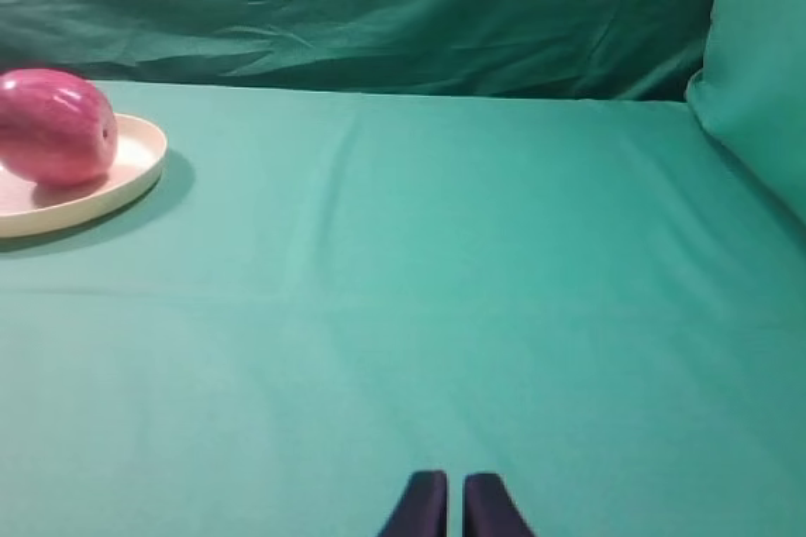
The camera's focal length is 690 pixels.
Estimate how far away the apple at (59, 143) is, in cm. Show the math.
Physical size: about 7.5 cm
Endpoints: (59, 71), (59, 186)
Size in the image = 186 - 71 = 115 px
Distance from the camera = focal length * physical size / size in the image = 690 * 7.5 / 115 = 45.0 cm
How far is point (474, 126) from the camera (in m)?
0.61
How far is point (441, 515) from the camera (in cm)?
10.2
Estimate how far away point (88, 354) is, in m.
0.36
